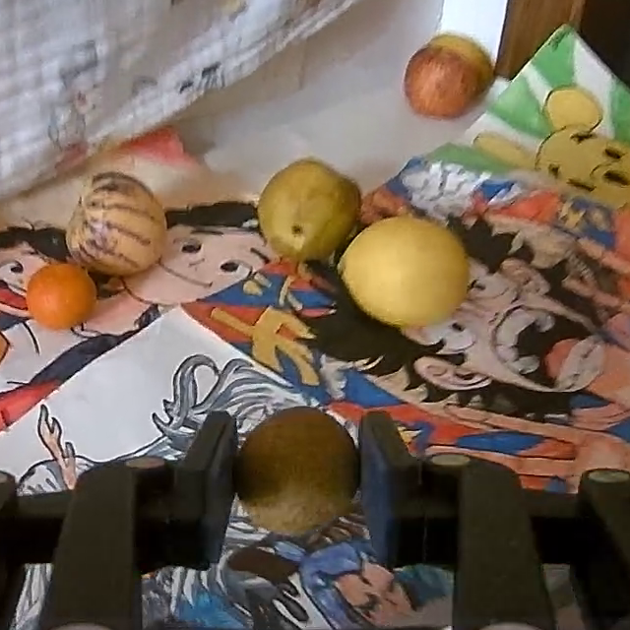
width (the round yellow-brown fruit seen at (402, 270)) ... 6.4 centimeters
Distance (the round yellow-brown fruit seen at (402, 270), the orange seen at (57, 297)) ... 16.4 centimeters
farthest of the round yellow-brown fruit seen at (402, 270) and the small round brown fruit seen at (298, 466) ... the round yellow-brown fruit
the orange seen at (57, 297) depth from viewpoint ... 33.0 centimeters
